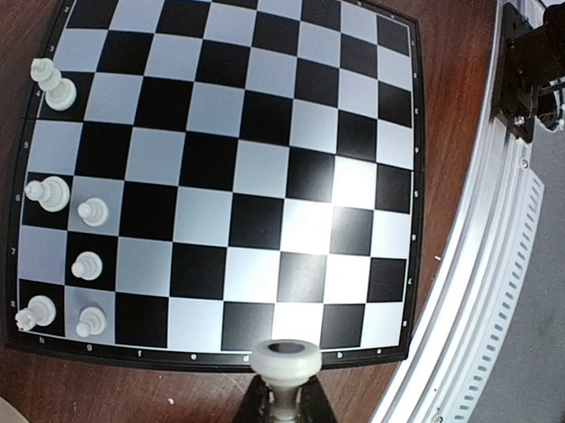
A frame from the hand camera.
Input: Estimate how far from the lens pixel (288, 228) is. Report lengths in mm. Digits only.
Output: 199
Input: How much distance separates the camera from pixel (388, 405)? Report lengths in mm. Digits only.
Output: 234
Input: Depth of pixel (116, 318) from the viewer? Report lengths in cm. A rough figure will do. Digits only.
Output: 17
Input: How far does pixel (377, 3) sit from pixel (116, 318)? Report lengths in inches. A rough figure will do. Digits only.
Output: 12
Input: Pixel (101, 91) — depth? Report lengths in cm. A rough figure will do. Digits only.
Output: 17
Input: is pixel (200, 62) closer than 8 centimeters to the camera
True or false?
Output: false
